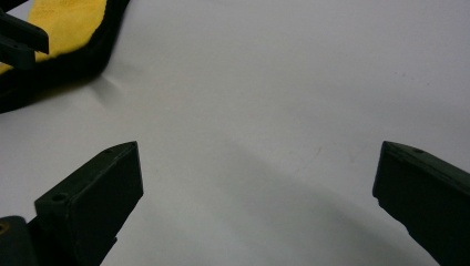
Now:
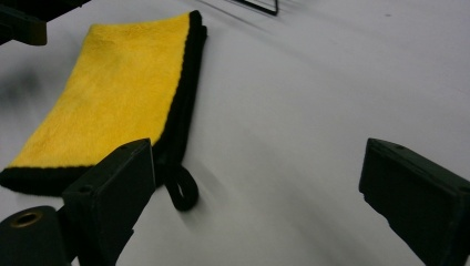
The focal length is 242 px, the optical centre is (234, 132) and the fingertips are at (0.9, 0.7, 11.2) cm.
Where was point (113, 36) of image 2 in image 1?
[53, 6]
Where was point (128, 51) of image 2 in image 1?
[67, 17]
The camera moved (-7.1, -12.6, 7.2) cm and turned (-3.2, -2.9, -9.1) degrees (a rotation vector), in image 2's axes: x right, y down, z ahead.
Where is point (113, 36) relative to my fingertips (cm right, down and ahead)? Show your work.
In image 1: (53, 6)
Lens distortion: small
With the camera's turn undone = (53, 6) rotated by (3.2, 2.9, 9.1) degrees = (89, -33)
Parallax in y = -33 - 36 = -69 px
Pixels from centre = -33 - 132 = -165 px
Depth = (focal length * move down - pixels from centre * move ahead) / parallax = (242 * (-12.6) - (-165) * 7.2) / (-69) = (-3049.2 - (-1188)) / (-69) = -1861.2 / (-69) = 27.0 cm
Right of the camera: about -13.6 cm
Down from the camera: about -10.9 cm
Offset = (right, down, depth) - fingertips = (-13.6, -10.9, 27.0) - (0.9, 0.7, 11.2) = (-14.5, -11.6, 15.8) cm
Is that point where the fingertips would close? no
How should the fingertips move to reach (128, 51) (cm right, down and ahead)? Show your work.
In image 1: (67, 17)
Lens distortion: small
With the camera's turn undone = (67, 17) rotated by (3.2, 2.9, 9.1) degrees = (101, -20)
Parallax in y = -20 - 51 = -71 px
Pixels from centre = -20 - 132 = -152 px
Depth = (focal length * move down - pixels from centre * move ahead) / parallax = (242 * (-12.6) - (-152) * 7.2) / (-71) = (-3049.2 - (-1094.4)) / (-71) = -1954.8 / (-71) = 27.5 cm
Right of the camera: about -12.3 cm
Down from the camera: about -9.4 cm
Offset = (right, down, depth) - fingertips = (-12.3, -9.4, 27.5) - (0.9, 0.7, 11.2) = (-13.2, -10.1, 16.3) cm
Is that point where the fingertips would close? no
